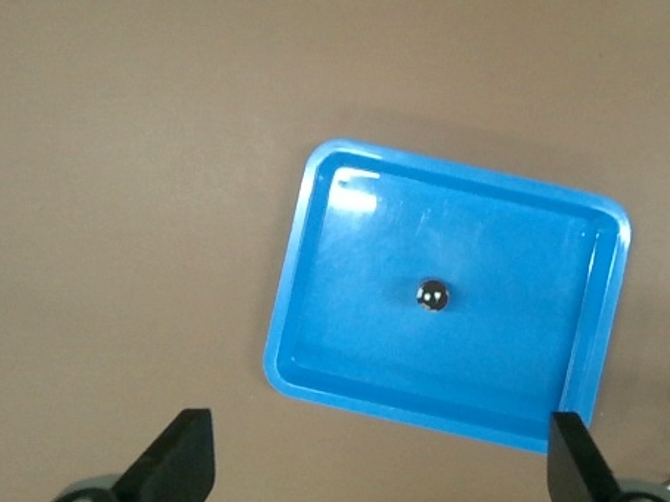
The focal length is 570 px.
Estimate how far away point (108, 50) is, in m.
0.603
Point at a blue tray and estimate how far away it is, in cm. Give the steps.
Location: (527, 254)
Opposite edges: (285, 260), (608, 332)
Size in pixels = sqrt((608 - 285)^2 + (332 - 260)^2) = 331 px
Physical size ≈ 33.2 cm
Distance = focal length * physical size / size in pixels = 570 * 33.2 / 331 = 57.2 cm
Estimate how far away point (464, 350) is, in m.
0.601
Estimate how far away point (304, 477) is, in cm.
60.2
